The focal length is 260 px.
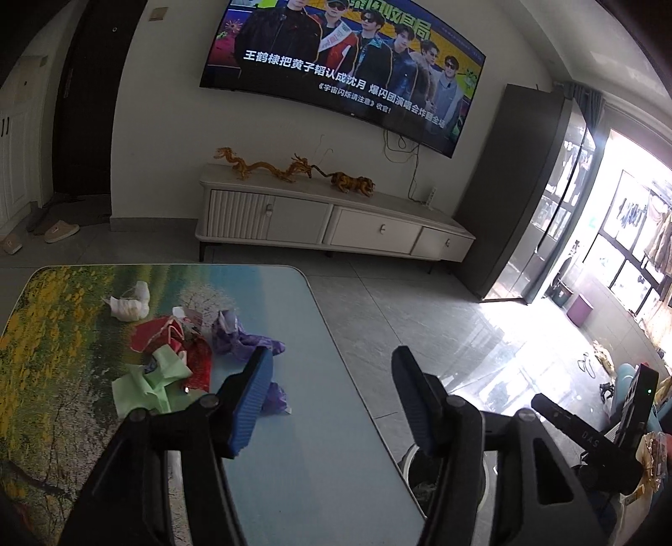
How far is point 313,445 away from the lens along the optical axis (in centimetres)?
24.0

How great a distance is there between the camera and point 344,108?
1.092 m

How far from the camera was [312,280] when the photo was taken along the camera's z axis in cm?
129.7

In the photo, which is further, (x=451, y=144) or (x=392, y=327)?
(x=451, y=144)

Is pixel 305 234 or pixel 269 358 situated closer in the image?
pixel 269 358

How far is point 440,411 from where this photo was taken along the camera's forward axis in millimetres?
72

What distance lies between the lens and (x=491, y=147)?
4.992 ft

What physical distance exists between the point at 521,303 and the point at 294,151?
2411 mm

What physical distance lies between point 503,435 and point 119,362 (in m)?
0.363

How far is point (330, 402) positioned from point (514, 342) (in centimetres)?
171.7

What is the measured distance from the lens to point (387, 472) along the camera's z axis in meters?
0.230

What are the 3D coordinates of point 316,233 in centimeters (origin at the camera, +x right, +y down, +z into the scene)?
(-7.9, -24.8, 128.0)

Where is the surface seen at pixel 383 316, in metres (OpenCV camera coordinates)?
(0.247, 0.165, 1.237)

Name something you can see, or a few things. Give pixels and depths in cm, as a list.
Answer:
- landscape-printed table (319, 441): 24.6 cm
- white tissue wad (128, 305): 26.5 cm

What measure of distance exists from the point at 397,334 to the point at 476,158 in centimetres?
155.6

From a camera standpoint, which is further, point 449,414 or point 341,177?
point 341,177

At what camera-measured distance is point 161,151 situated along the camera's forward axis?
3.164 ft

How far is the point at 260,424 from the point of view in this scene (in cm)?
24.2
